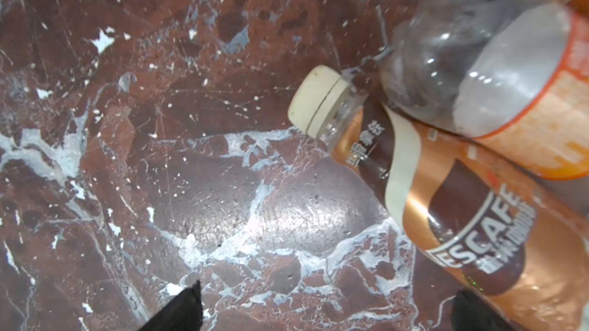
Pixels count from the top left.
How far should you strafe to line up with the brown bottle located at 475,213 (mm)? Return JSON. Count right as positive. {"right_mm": 61}
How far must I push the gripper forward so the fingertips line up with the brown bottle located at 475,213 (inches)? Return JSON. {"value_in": 1.0}
